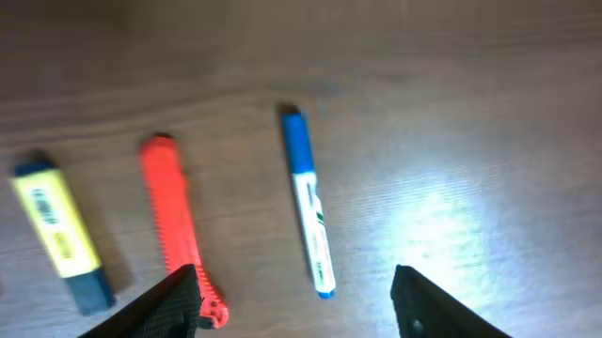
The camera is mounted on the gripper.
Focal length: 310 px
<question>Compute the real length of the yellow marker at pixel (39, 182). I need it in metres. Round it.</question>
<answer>0.11 metres</answer>
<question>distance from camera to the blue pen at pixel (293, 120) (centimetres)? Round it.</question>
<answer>19 centimetres</answer>
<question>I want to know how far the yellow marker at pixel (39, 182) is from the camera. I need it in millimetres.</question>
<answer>196 millimetres</answer>
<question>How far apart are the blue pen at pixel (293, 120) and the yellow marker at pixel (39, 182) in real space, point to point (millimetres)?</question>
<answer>170 millimetres</answer>
